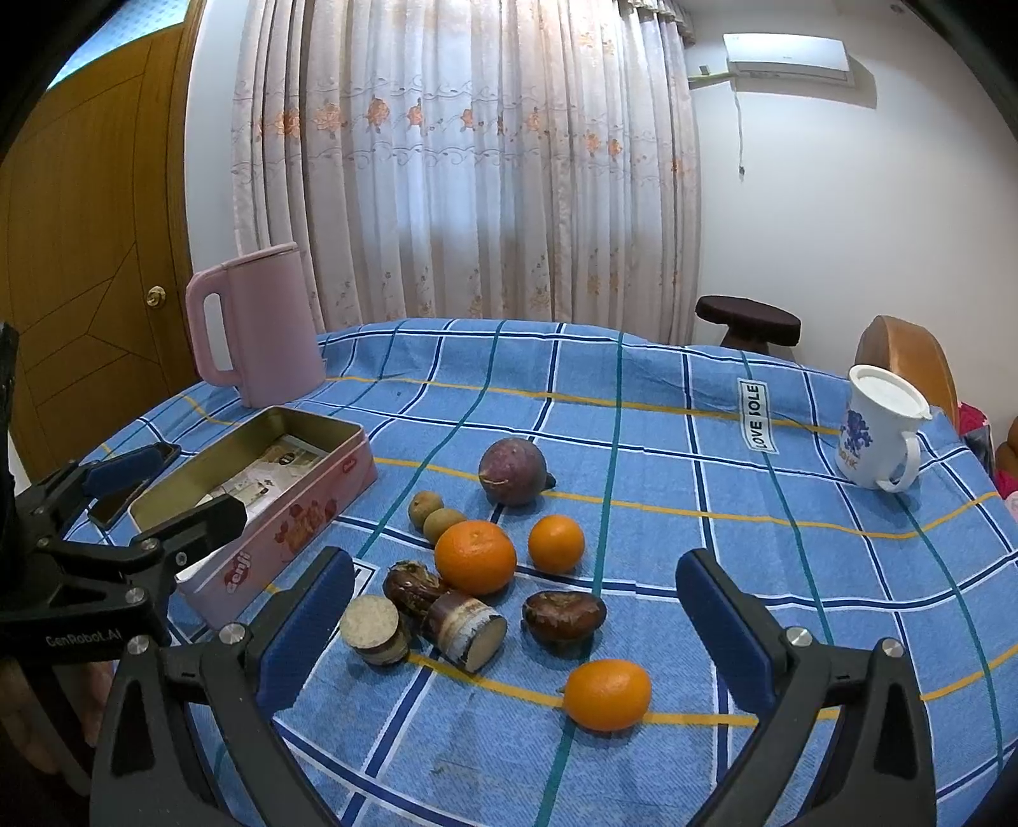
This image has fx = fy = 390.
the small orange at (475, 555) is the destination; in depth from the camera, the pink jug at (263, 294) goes closer
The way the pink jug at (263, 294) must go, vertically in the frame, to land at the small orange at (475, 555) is down.
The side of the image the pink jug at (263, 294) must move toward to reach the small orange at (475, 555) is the right.
